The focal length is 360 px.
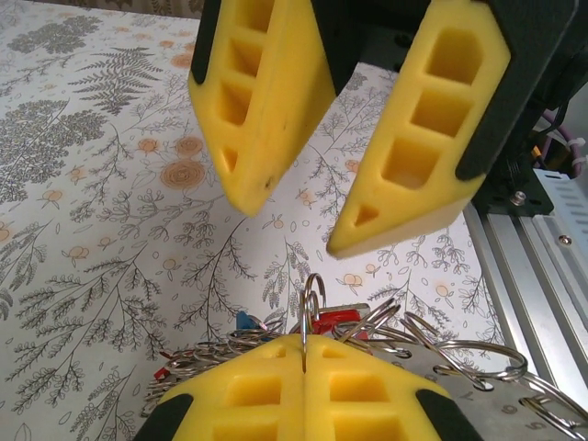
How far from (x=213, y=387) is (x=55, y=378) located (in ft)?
0.642

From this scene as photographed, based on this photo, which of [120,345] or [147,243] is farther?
[147,243]

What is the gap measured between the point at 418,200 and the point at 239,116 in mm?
57

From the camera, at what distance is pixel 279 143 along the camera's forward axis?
0.351 feet

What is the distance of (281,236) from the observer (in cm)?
28.7

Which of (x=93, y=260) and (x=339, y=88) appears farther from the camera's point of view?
(x=93, y=260)

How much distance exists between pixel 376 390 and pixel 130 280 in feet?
0.736

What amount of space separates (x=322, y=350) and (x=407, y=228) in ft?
0.113

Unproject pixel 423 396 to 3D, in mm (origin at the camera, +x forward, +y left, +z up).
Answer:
(62, -22, -31)

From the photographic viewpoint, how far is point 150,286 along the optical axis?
24.9cm

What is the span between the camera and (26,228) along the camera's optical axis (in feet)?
0.892

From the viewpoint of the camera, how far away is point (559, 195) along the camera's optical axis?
34.9 cm

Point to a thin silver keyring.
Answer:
[311,294]

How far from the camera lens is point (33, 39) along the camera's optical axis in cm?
46.4

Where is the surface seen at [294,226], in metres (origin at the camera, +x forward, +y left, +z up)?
(0.296, 0.002, -0.004)

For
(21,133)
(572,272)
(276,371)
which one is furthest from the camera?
(21,133)

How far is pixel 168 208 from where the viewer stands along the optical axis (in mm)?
297

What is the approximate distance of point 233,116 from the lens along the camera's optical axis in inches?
4.04
